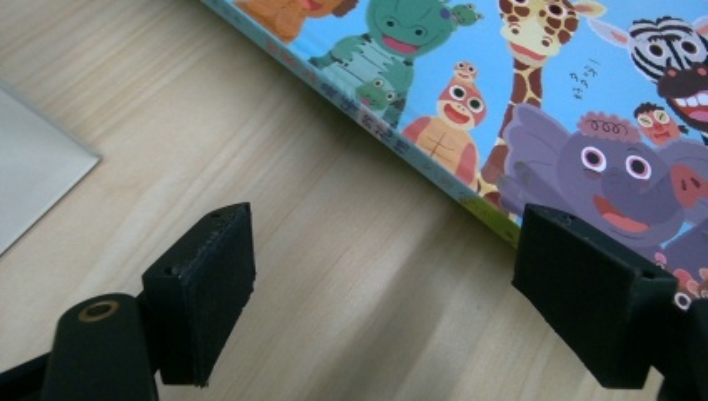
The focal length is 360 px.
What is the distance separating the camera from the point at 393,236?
140 mm

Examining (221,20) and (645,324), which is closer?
(645,324)

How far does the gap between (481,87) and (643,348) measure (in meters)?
0.087

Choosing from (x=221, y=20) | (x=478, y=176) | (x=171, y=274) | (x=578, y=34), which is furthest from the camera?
(x=221, y=20)

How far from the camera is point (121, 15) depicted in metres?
0.158

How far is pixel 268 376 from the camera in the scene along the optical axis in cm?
12.1

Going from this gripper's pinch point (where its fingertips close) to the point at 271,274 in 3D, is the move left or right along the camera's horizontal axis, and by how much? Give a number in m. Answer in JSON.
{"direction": "left", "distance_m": 0.039}

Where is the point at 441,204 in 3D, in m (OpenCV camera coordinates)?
(0.035, 0.002, 0.146)

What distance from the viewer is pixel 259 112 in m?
0.150

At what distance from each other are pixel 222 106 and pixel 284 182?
0.043 m

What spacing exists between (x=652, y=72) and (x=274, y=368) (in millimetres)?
172

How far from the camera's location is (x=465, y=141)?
11.4cm

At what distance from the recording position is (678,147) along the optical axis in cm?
12.3

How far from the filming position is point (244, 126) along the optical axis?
0.148m

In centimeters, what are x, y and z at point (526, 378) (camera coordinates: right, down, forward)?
(6.2, 6.4, 12.9)

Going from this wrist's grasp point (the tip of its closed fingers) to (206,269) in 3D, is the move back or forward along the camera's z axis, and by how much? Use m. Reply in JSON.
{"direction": "back", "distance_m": 0.045}

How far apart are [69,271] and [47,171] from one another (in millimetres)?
39

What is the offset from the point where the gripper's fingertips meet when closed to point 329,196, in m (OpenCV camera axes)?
(-0.019, -0.009, 0.029)

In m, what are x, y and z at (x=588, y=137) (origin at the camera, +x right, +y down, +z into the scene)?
(0.078, -0.021, 0.120)

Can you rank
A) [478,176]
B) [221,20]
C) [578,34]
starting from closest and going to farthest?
[478,176], [578,34], [221,20]

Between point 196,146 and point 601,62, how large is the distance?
6.15 inches

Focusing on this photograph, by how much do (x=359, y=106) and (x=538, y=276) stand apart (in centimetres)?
7.0

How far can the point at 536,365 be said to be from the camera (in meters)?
0.131

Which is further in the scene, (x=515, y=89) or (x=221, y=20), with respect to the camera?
(x=221, y=20)

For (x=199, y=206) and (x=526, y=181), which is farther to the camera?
(x=199, y=206)

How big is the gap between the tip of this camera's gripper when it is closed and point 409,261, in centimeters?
3.1

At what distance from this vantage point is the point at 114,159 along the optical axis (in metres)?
0.137
